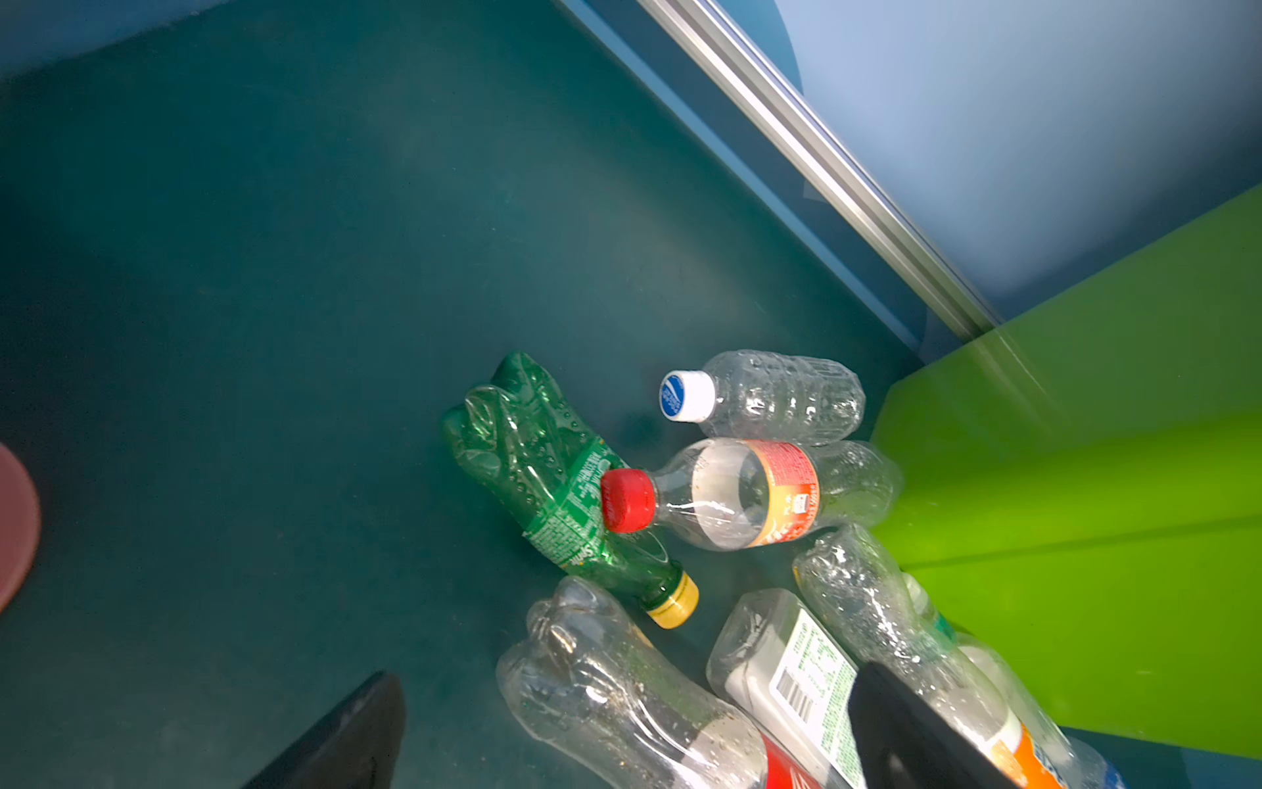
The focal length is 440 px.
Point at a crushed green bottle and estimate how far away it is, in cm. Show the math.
Pixel: (519, 436)
Edges: (475, 386), (683, 620)
Size in the image = √((683 − 475)² + (620 − 386)²) = 313 px
Actual size ≈ 15.4 cm
Depth = focal length × actual size ÷ size in the image = 440 × 15.4 ÷ 313 = 21.6 cm
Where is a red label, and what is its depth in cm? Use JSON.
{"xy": [786, 464], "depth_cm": 24.4}
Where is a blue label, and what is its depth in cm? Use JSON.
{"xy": [672, 387], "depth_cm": 26.7}
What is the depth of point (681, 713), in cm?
19.0
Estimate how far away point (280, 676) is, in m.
0.170
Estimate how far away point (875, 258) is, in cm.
44.7
